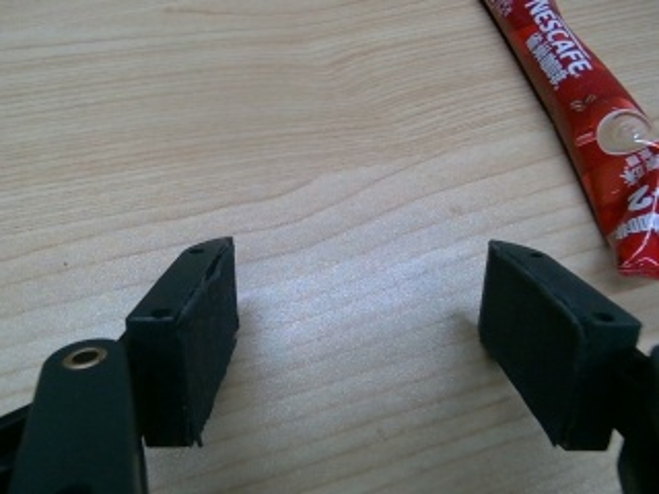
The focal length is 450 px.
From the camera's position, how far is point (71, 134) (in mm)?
136

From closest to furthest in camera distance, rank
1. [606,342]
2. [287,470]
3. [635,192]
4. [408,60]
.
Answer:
[606,342]
[287,470]
[635,192]
[408,60]

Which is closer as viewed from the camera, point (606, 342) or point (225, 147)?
point (606, 342)

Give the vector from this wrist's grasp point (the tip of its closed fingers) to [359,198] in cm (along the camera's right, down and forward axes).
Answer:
(0.1, -2.0, 1.6)

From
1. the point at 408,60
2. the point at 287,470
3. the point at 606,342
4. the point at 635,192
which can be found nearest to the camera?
the point at 606,342

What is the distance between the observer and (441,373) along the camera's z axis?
0.105m

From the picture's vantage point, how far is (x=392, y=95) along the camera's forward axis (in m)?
0.150

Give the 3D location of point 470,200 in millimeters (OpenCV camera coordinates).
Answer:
(41, -13, 130)

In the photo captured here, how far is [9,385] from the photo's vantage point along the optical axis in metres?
0.099

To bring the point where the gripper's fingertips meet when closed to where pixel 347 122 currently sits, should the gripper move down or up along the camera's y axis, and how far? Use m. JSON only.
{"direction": "up", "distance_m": 0.046}

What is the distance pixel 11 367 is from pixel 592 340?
0.389 feet

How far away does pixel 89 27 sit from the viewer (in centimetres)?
16.2

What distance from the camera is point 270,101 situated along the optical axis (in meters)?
0.146

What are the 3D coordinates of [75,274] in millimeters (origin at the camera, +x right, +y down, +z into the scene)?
(-66, 7, 113)

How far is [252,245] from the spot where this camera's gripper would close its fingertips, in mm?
29

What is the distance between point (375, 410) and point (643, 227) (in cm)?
8.0

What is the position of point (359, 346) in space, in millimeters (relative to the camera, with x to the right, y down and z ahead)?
(7, 24, 107)

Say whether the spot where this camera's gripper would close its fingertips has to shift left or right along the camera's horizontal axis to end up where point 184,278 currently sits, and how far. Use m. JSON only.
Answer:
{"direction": "left", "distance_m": 0.031}

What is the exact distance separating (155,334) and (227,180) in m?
0.074

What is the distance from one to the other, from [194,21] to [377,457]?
160mm

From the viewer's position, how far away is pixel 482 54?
162mm

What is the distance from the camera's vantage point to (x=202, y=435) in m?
0.097

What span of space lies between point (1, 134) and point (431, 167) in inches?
5.27

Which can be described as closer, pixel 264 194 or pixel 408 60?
pixel 264 194

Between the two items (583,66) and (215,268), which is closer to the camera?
(215,268)

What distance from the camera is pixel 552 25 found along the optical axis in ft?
0.485
